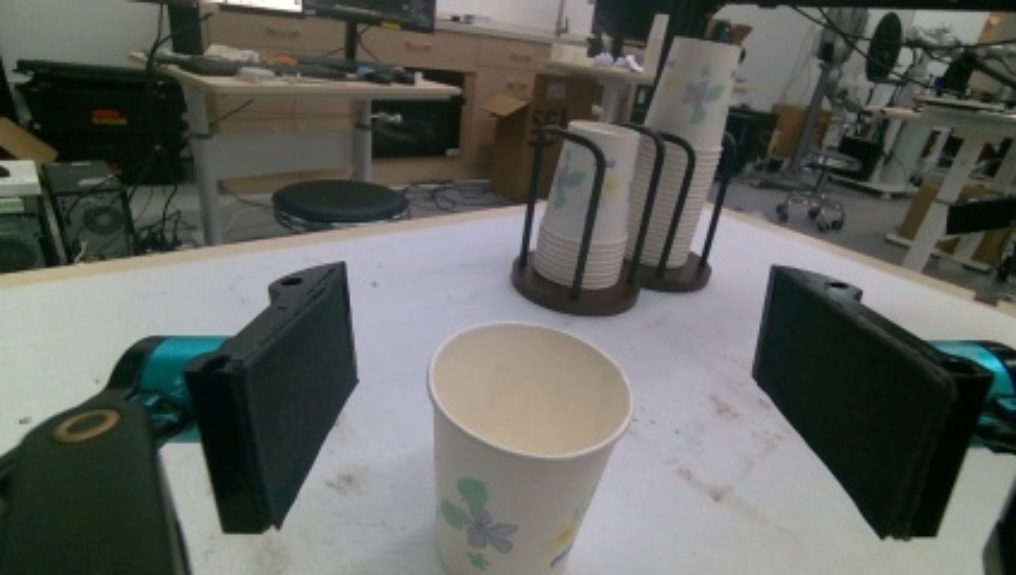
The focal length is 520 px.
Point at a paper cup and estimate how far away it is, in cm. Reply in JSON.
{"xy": [530, 394], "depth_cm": 19.9}
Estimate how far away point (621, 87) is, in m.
2.30
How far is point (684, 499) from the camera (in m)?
0.24
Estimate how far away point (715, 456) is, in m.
0.27
